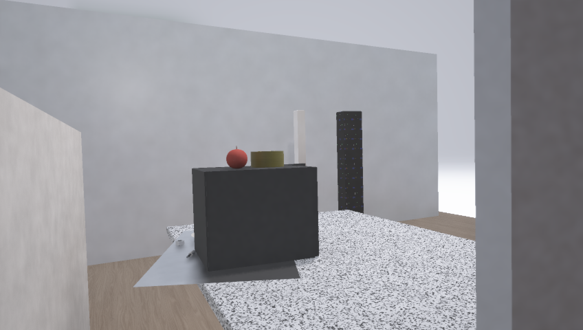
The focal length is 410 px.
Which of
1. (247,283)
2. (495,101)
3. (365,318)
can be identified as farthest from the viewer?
(247,283)

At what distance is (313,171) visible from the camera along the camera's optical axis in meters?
1.152

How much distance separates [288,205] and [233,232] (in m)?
0.168

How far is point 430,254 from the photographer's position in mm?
1158

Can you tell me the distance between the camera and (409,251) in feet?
3.917

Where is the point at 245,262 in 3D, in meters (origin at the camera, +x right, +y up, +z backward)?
(-0.122, -0.262, -1.084)

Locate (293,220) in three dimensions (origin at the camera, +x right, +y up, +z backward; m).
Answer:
(0.005, -0.154, -1.129)

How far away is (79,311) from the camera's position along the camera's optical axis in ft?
4.140

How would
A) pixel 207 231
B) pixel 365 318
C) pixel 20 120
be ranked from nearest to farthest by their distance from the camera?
pixel 20 120
pixel 365 318
pixel 207 231

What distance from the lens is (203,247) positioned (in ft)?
3.640

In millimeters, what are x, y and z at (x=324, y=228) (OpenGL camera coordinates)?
(127, -247, -1574)

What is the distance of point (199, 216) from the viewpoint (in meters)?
1.150

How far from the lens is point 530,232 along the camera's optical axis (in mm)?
186

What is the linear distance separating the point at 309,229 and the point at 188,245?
448 mm

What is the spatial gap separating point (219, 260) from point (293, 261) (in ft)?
0.673

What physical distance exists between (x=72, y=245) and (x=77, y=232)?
150mm

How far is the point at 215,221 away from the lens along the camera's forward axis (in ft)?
3.452

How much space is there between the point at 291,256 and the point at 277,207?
0.467 ft

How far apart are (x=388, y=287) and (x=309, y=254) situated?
0.982 feet

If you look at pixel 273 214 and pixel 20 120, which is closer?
pixel 20 120

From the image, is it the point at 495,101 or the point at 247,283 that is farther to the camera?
the point at 247,283

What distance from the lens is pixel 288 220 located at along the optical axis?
1124 mm
